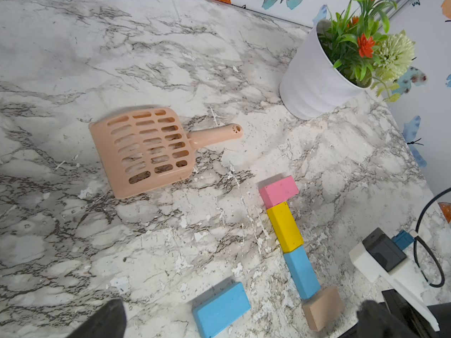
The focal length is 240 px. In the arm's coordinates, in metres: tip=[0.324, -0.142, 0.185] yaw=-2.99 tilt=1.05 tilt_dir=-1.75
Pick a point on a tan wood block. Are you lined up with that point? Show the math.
Tan wood block: pixel (322, 307)
Spot straight below the gripper: (151, 310)
Error right in the image ~ 0.211 m
Error up in the image ~ 0.003 m
Image right, in the arm's axes = (cos(yaw), sin(yaw)) = (cos(-2.99), sin(-2.99)) = (-0.989, -0.151)
Image up, in the arm's axes = (-sin(yaw), cos(yaw)) = (0.151, -0.989)
Move = error right * image right + error up * image up = 0.211 * (-0.989, -0.151) + 0.003 * (0.151, -0.989) = (-0.208, -0.035) m
Goal = tip + move = (0.324, -0.142) + (-0.208, -0.035) = (0.116, -0.177) m
Length of the move = sqrt((-0.208)**2 + (-0.035)**2) = 0.211 m
Lined up (within 0.02 m)? 0.211 >= 0.02, so no
